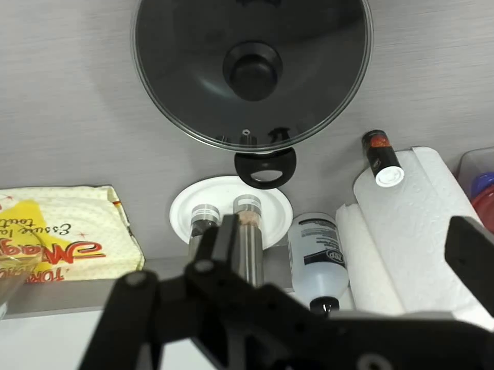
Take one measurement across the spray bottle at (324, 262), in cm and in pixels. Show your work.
Real span ≈ 9.5 cm
Opposite edges: (290, 266), (344, 260)
Apparent span = √((344 − 290)² + (266 − 260)²) = 54 px
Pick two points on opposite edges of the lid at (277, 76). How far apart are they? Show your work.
Real span ≈ 24.5 cm
Opposite edges: (140, 76), (362, 76)
Apparent span = 362 − 140 = 222 px
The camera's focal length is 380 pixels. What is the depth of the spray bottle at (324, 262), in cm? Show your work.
Distance = focal length × real span / apparent span = 380 × 9.5 / 54 = 66.9 cm
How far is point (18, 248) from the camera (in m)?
0.73
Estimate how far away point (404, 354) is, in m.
0.08
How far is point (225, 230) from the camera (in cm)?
13.9
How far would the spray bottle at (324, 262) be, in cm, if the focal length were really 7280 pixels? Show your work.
Distance = focal length × real span / apparent span = 7280 × 9.5 / 54 = 1280.7 cm
